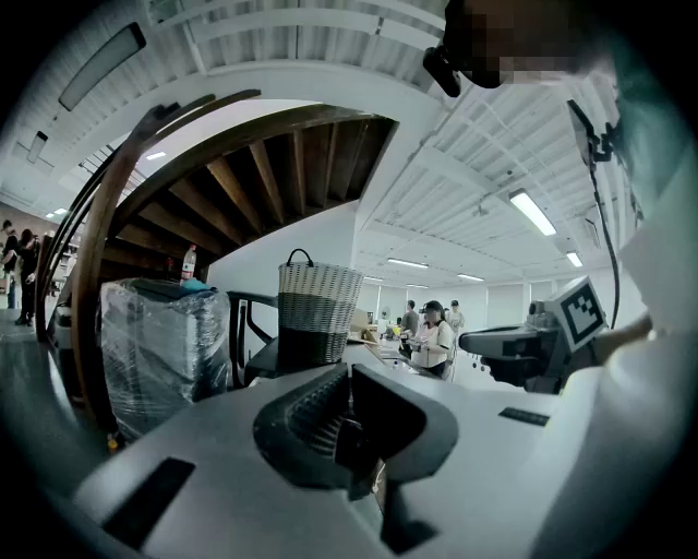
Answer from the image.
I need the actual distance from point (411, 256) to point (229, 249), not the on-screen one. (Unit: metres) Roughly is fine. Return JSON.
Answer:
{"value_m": 4.0}
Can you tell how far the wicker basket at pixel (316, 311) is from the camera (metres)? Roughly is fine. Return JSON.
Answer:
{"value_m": 0.7}
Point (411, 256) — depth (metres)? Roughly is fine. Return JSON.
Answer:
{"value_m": 4.2}
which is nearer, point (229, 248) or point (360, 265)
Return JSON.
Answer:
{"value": "point (229, 248)"}
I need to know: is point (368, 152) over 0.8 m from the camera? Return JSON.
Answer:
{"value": true}
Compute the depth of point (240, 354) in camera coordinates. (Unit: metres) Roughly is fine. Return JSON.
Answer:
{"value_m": 1.2}
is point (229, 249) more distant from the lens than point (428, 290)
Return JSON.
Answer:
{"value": false}
